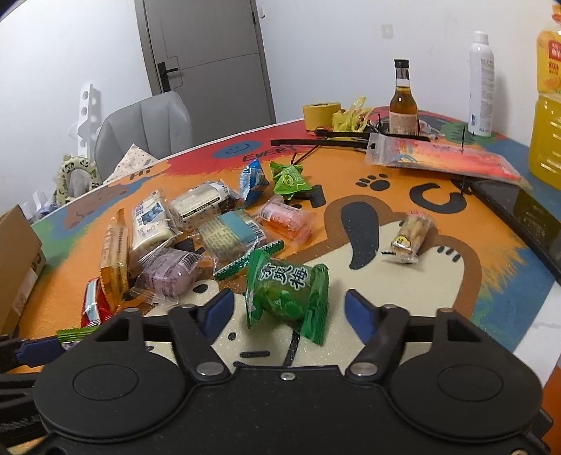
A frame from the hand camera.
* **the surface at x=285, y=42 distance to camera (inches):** 51.7
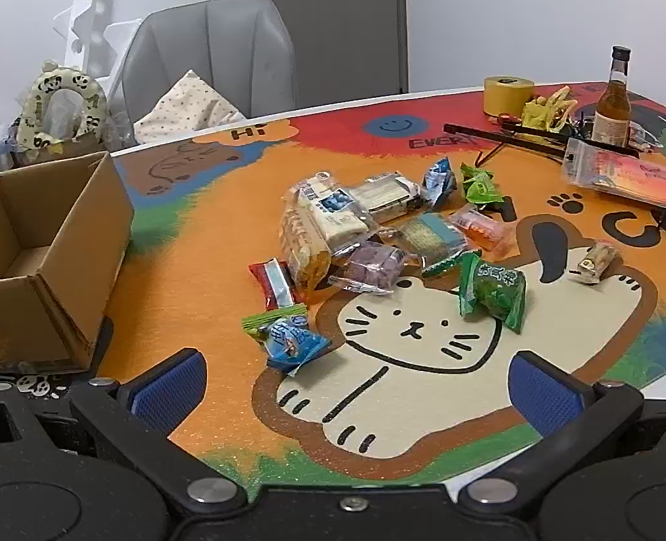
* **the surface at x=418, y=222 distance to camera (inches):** 16.9
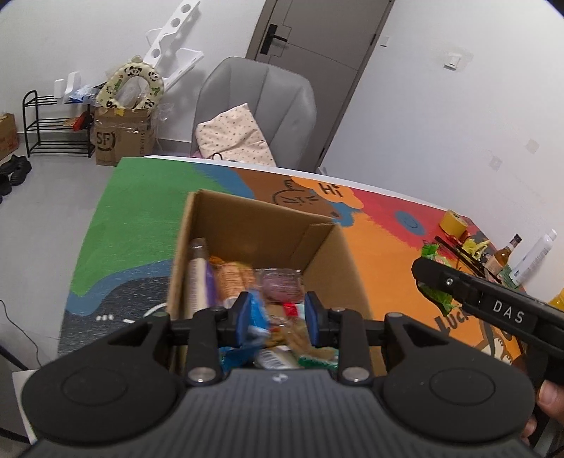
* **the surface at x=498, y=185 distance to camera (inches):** 31.0
